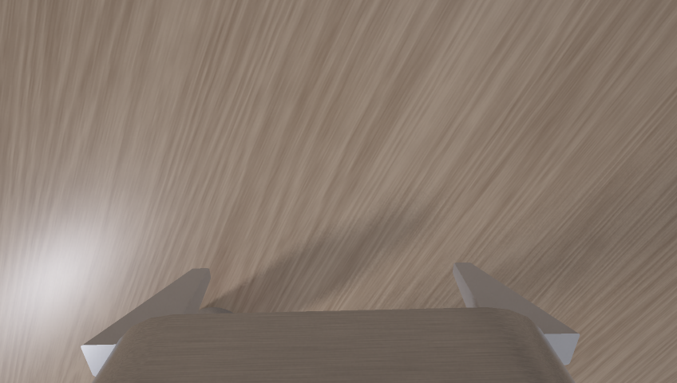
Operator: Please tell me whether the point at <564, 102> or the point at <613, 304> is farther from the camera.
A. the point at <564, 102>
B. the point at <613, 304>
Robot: B.
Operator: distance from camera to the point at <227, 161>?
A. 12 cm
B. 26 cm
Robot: B.
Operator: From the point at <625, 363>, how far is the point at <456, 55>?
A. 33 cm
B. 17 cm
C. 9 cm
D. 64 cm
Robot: A.
